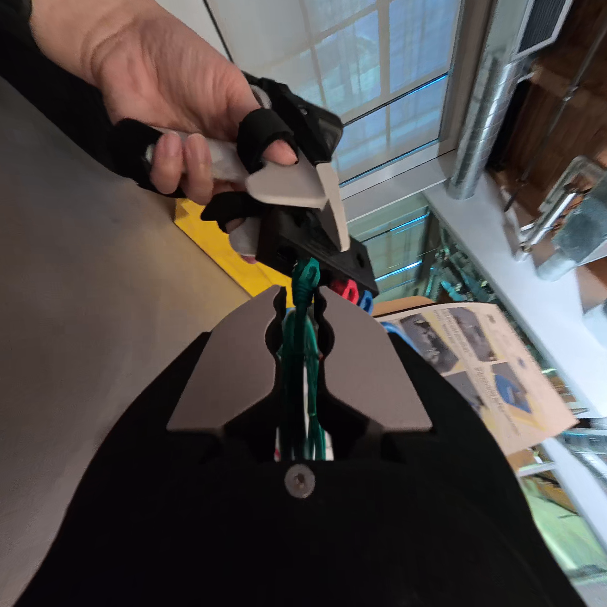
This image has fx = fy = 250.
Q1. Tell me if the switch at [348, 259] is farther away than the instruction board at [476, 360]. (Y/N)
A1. N

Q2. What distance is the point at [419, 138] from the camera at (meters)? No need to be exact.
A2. 3.24 m

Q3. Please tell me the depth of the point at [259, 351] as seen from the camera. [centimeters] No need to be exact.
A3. 9 cm

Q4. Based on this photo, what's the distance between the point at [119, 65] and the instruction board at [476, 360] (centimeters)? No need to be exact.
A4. 62 cm

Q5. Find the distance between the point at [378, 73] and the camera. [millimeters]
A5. 2531 mm

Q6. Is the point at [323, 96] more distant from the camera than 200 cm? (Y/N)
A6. Y

